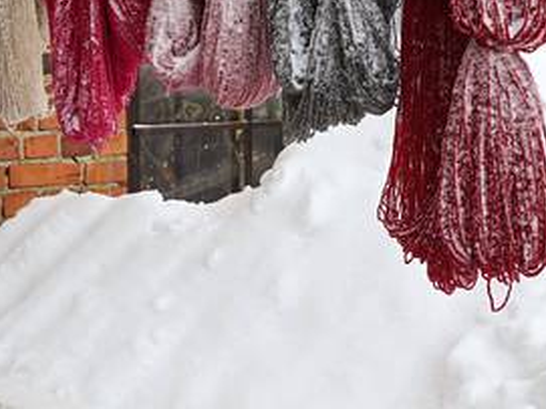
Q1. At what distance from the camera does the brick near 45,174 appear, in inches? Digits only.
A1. 183.9

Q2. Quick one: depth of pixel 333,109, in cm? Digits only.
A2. 261.9

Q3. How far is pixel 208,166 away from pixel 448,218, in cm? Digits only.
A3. 293.0

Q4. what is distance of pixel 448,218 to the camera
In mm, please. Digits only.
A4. 2492

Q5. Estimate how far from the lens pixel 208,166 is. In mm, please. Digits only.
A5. 5393

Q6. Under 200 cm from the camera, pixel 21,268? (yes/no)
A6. No

